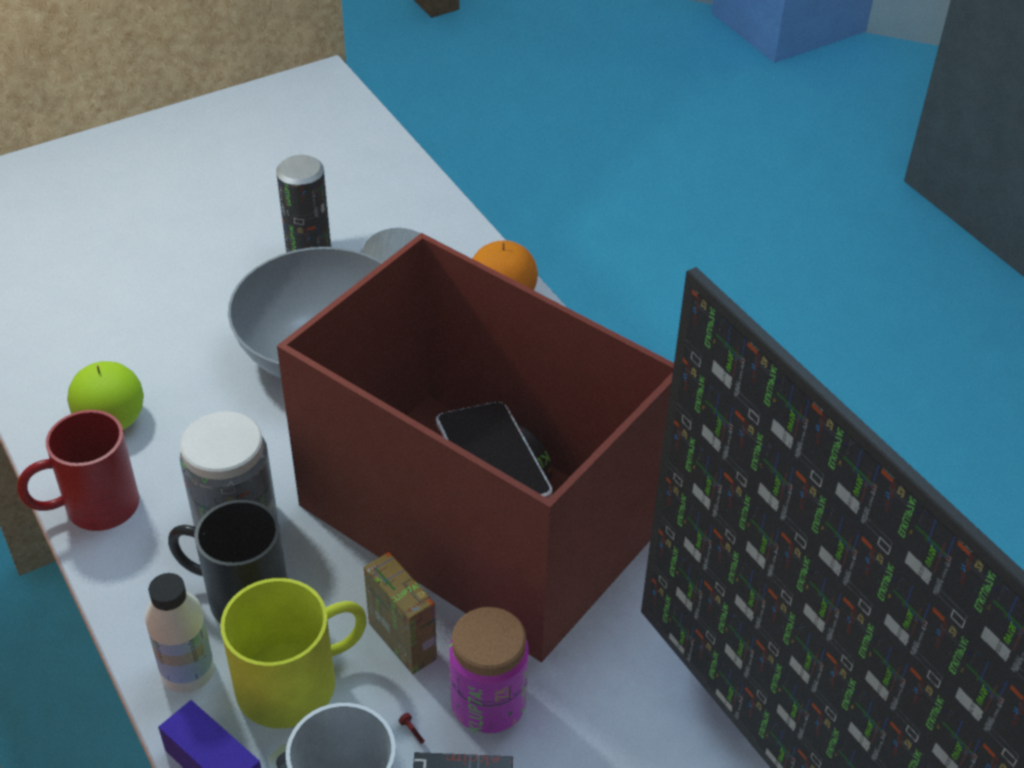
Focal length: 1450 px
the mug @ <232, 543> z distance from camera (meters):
1.35
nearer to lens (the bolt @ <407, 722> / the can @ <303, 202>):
bolt
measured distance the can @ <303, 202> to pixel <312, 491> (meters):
0.37
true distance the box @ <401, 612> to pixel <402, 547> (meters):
0.11
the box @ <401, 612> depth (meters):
1.25
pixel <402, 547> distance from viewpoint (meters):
1.36
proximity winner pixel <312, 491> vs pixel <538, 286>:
pixel <312, 491>
